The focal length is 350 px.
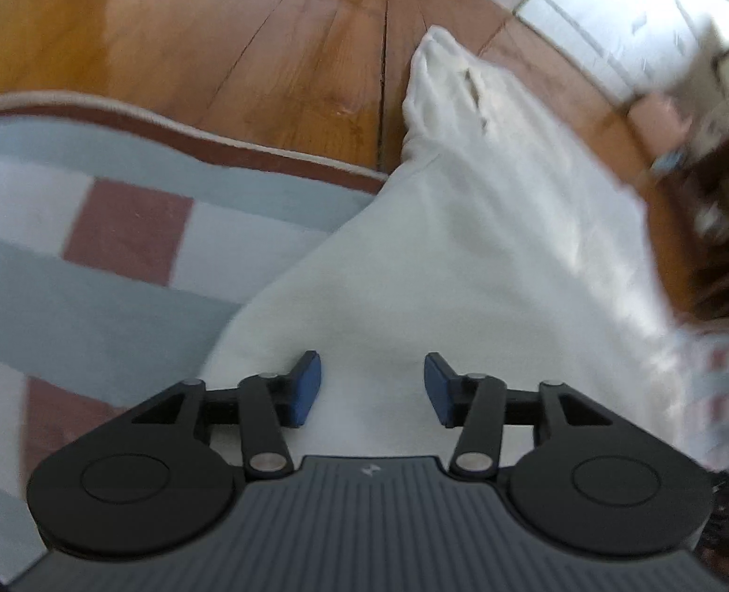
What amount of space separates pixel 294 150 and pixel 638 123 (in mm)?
1491

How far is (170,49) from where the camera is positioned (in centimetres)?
20.4

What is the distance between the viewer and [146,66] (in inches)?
7.44

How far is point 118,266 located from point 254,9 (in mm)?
313

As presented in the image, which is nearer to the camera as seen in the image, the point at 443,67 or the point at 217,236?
the point at 217,236

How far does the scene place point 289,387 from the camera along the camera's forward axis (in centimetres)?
10.3

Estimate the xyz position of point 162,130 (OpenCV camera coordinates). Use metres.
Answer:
(-0.129, -0.104, 0.176)

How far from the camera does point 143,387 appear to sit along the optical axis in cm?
13.5

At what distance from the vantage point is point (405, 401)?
0.158m

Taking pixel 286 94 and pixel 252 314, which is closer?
pixel 252 314

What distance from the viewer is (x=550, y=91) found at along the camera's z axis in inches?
21.56

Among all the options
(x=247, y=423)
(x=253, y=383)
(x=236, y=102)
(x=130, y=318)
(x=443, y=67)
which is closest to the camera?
(x=247, y=423)

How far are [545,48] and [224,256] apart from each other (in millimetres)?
1126

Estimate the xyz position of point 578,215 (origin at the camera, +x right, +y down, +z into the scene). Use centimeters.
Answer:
(25.1, -9.2, 34.5)

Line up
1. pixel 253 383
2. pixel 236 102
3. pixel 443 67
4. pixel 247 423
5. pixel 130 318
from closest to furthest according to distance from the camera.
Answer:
pixel 247 423 < pixel 253 383 < pixel 130 318 < pixel 236 102 < pixel 443 67

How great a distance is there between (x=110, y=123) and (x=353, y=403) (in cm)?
22.5

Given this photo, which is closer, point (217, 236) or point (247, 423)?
point (247, 423)

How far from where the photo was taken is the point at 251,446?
0.067m

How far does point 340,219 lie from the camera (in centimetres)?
20.4

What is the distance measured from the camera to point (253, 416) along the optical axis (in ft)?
0.258

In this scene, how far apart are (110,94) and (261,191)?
0.152 m

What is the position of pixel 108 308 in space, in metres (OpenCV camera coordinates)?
(-0.125, 0.007, 0.137)

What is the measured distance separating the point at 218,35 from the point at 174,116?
122mm
